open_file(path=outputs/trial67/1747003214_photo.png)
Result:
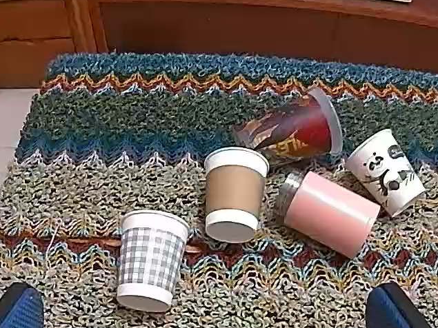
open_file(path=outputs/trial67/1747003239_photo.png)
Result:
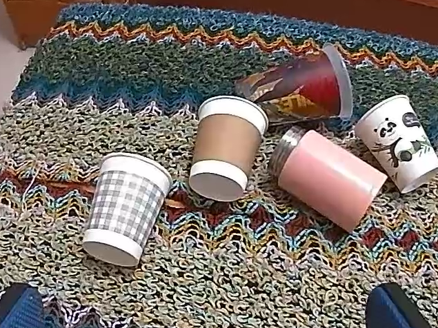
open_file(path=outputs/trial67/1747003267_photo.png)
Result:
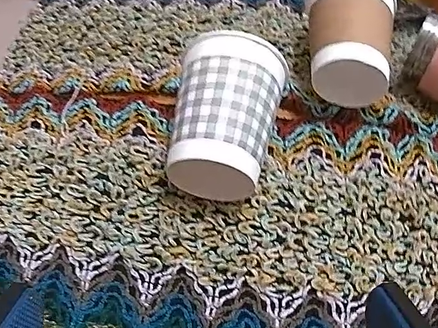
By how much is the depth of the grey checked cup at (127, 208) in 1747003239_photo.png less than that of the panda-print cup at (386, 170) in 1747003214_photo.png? 3.6 inches
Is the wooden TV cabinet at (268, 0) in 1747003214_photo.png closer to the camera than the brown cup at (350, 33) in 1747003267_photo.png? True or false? false
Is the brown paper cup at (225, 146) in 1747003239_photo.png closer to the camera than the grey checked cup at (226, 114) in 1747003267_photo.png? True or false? false
